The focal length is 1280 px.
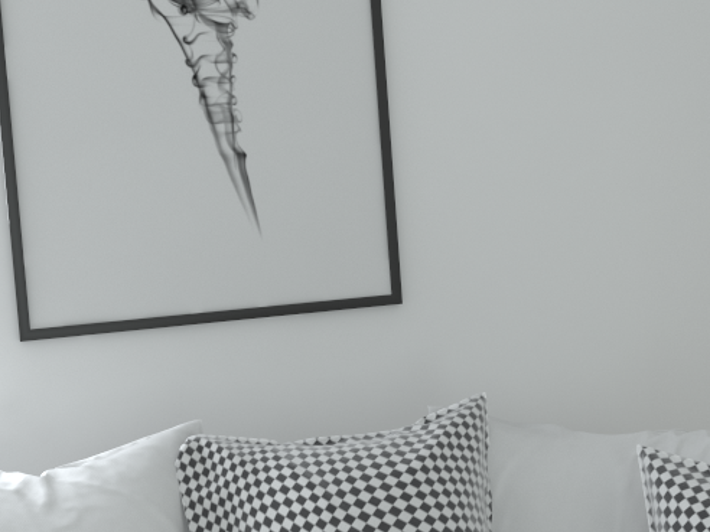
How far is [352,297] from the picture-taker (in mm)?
2446

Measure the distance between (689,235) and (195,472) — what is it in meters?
1.22

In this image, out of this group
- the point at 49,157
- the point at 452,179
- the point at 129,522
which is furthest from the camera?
the point at 452,179

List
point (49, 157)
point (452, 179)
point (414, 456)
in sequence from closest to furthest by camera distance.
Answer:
1. point (414, 456)
2. point (49, 157)
3. point (452, 179)

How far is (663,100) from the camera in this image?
264 centimetres

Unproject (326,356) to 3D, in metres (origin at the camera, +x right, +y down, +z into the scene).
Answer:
(-0.05, 0.17, 2.44)

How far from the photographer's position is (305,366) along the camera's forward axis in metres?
2.43

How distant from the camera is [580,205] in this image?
259 centimetres

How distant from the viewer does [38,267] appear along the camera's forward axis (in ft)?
7.45

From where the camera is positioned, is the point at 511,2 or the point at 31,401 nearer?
the point at 31,401

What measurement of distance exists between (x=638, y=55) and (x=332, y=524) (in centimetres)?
125

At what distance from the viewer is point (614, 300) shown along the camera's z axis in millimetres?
2622

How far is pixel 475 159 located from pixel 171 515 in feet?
3.21

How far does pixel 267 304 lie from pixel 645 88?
0.90 metres

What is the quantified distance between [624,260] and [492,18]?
561 mm

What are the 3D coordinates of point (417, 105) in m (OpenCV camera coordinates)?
(0.12, -0.31, 2.49)

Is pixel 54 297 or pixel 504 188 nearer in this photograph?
pixel 54 297

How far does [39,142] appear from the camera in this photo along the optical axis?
2268mm

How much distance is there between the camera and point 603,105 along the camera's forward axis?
2.60m

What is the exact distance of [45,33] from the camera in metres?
2.26

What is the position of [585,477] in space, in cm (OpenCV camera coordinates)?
(37, 35, 208)

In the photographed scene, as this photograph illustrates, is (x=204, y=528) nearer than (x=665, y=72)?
Yes

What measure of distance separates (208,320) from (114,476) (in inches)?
19.0
